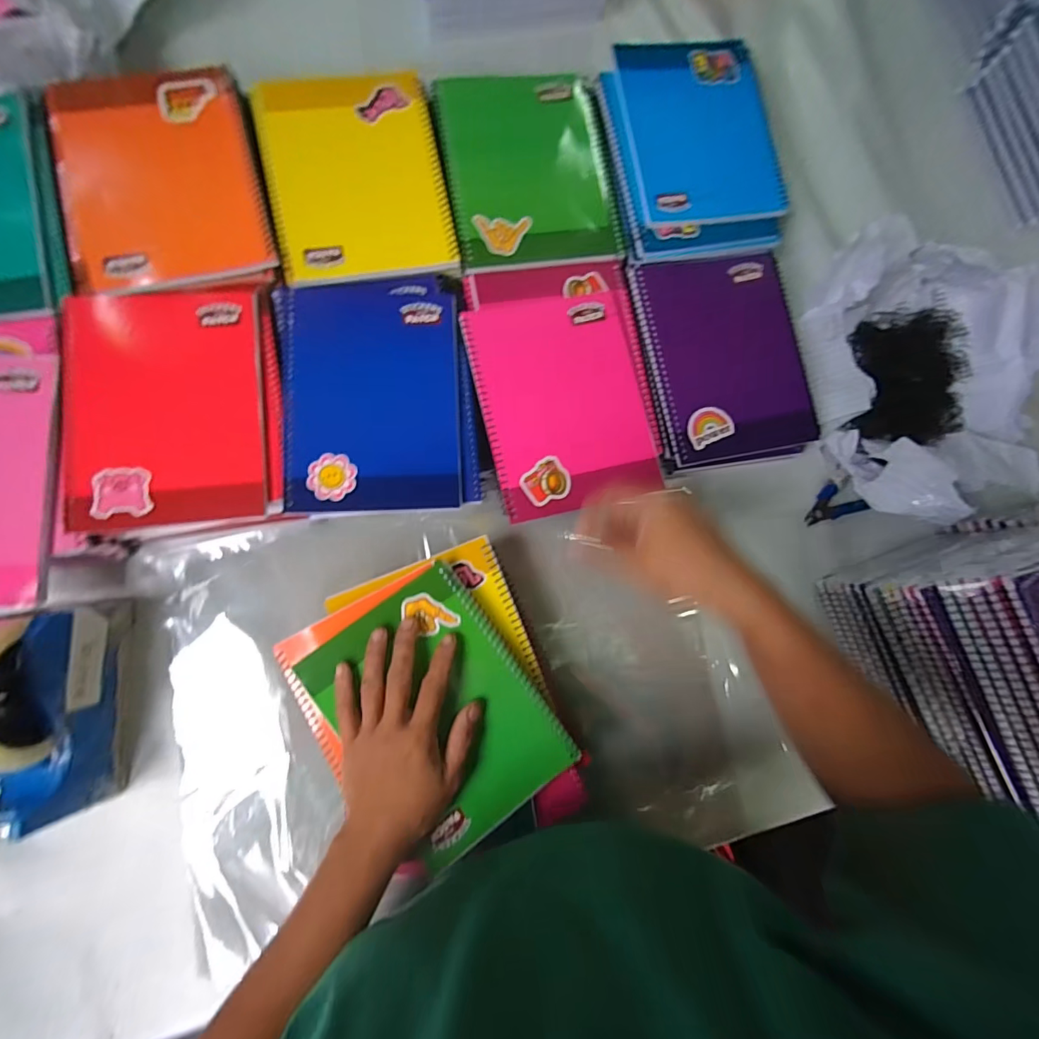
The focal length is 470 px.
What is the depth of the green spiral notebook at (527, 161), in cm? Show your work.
Edge pixels: (509, 76), (545, 265)
True span ~ 18.8 cm
Span in pixels = sqrt((545 - 509)**2 + (265 - 76)**2) = 192 px
Depth = focal length * true span / span in pixels = 470 * 18.8 / 192 = 46.0 cm
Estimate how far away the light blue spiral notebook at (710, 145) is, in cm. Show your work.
Edge pixels: (699, 42), (699, 225)
True span ~ 18.5 cm
Span in pixels = 225 - 42 = 183 px
Depth = focal length * true span / span in pixels = 470 * 18.5 / 183 = 47.5 cm
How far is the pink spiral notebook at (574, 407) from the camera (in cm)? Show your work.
Edge pixels: (526, 300), (578, 508)
True span ~ 19.6 cm
Span in pixels = sqrt((578 - 526)**2 + (508 - 300)**2) = 214 px
Depth = focal length * true span / span in pixels = 470 * 19.6 / 214 = 43.0 cm
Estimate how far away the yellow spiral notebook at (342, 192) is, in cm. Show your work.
Edge pixels: (334, 77), (373, 278)
True span ~ 19.0 cm
Span in pixels = sqrt((373 - 334)**2 + (278 - 77)**2) = 205 px
Depth = focal length * true span / span in pixels = 470 * 19.0 / 205 = 43.6 cm
